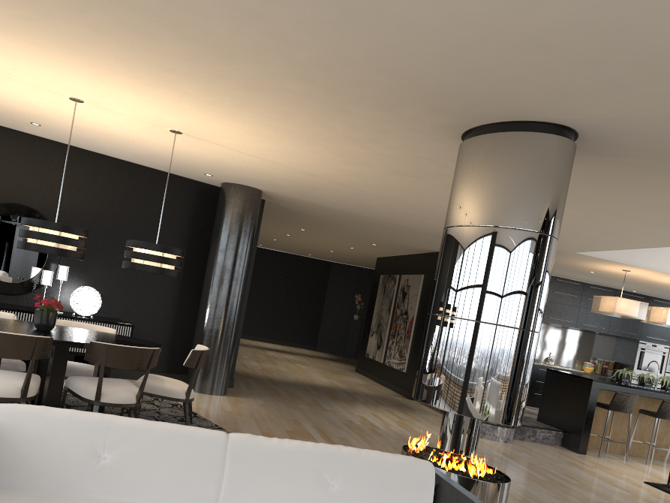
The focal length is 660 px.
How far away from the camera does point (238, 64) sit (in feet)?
13.5

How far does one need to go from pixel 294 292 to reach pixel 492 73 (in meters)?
16.4

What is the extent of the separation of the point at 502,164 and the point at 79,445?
2.94 meters

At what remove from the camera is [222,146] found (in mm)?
6526

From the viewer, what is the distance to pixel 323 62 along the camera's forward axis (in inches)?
151

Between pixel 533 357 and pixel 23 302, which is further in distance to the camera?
pixel 23 302

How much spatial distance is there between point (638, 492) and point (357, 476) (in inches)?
224

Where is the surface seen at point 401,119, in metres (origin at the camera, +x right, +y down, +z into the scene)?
(0.44, -0.88, 4.62)

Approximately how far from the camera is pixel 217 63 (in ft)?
13.7

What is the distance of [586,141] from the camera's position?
4.36 meters

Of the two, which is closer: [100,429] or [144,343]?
[100,429]

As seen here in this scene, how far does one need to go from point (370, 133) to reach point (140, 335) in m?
4.85

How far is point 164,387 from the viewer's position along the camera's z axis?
19.5 ft

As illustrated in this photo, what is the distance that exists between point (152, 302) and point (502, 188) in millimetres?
5703

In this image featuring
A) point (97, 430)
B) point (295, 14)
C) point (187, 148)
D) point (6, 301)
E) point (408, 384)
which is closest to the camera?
point (97, 430)

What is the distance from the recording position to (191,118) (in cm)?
563

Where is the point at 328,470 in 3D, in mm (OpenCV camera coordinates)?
(-25, 952, 2804)

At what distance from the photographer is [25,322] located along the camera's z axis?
5.90 metres

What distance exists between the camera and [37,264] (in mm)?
7764

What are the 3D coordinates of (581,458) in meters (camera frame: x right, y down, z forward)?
(3.35, 2.80, 8.81)

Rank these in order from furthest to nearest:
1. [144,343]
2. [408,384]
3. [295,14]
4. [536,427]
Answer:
[408,384]
[536,427]
[144,343]
[295,14]

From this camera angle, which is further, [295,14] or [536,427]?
[536,427]

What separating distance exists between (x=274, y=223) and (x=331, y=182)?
5186 millimetres
